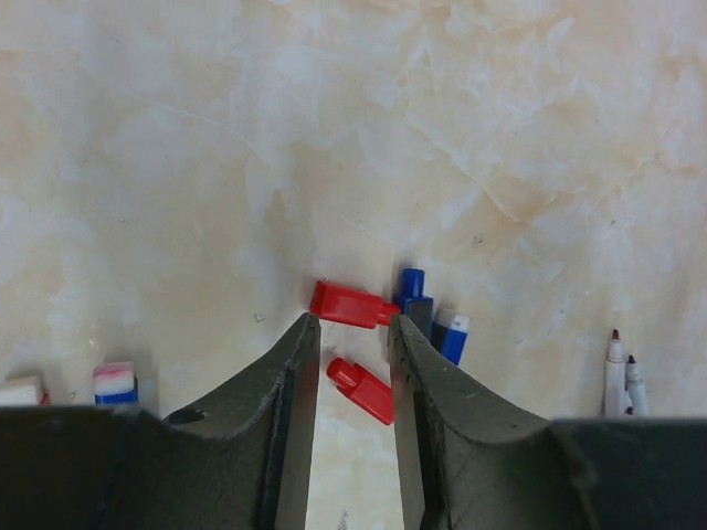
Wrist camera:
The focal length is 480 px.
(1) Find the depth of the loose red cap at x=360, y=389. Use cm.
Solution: 18.2 centimetres
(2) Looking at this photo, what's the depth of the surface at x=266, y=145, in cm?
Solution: 16.7 centimetres
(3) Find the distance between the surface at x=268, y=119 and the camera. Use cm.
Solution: 16.6 centimetres
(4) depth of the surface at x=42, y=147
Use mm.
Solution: 140 millimetres
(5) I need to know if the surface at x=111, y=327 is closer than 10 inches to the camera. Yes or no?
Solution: Yes
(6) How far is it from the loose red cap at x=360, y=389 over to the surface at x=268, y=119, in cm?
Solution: 10.5 centimetres
